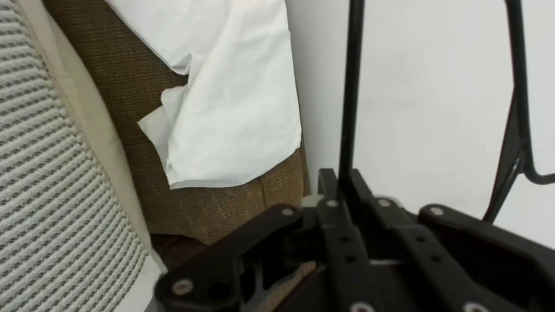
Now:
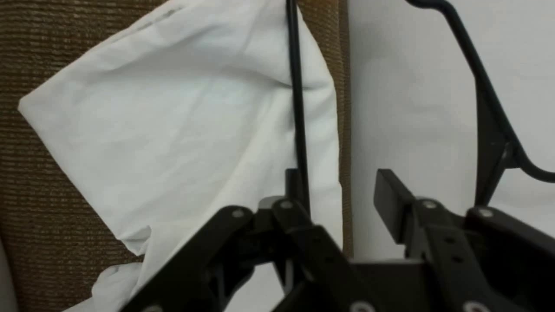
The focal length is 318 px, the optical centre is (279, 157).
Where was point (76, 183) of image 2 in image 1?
[142, 37]
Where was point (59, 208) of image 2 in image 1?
[130, 57]
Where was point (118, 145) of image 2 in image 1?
[160, 12]
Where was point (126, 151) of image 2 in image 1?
[165, 15]
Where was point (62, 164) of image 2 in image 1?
[132, 25]
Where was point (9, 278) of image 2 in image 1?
[107, 105]
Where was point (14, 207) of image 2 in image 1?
[104, 60]
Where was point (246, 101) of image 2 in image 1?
out of view
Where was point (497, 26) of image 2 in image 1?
out of view
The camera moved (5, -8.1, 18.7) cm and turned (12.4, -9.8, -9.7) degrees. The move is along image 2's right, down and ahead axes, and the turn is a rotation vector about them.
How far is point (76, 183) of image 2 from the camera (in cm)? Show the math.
Match in image 1: (142, 37)
Lens distortion: small
Corrected for the turn = (142, 37) rotated by (-12.4, 9.8, 9.7) degrees = (222, 100)
Shift in x = 222 − 76 = 146 px
Pixels from centre = 222 − 279 = -57 px
Depth = (focal length × move right − pixels from centre × move ahead) / shift = (318 × 5 − (-57) × 18.7) / 146 = (1590 − (-1065.9)) / 146 = 2655.9 / 146 = 18.2 cm
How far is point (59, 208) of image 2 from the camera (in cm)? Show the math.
Match in image 1: (130, 57)
Lens distortion: small
Corrected for the turn = (130, 57) rotated by (-12.4, 9.8, 9.7) degrees = (208, 116)
Shift in x = 208 − 59 = 149 px
Pixels from centre = 208 − 279 = -71 px
Depth = (focal length × move right − pixels from centre × move ahead) / shift = (318 × 5 − (-71) × 18.7) / 149 = (1590 − (-1327.7)) / 149 = 2917.7 / 149 = 19.6 cm
